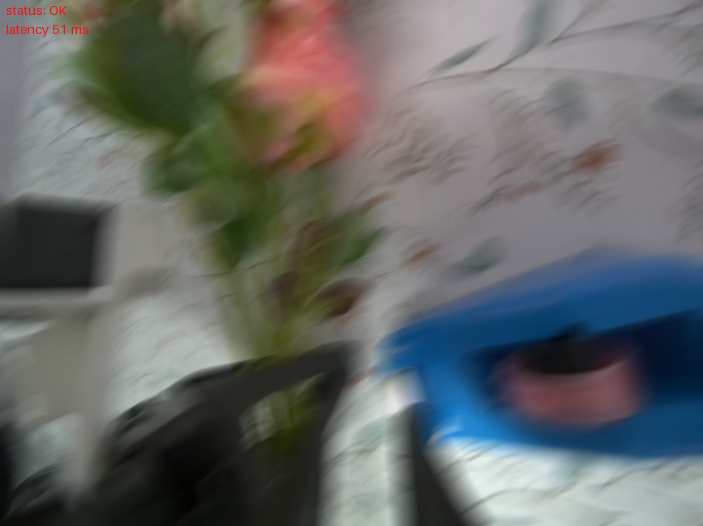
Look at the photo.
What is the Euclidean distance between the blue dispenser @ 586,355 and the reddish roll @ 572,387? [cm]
1.0cm
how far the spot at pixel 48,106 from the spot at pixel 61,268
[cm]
39.4cm
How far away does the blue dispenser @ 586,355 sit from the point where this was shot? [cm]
8.6cm
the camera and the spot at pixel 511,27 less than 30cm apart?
Yes
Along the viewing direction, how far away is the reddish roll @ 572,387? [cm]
8.4cm
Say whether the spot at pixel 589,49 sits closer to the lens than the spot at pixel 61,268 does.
No
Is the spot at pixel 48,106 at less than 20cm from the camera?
No
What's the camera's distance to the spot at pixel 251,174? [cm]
13.9cm
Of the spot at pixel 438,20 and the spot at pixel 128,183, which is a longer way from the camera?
The spot at pixel 128,183
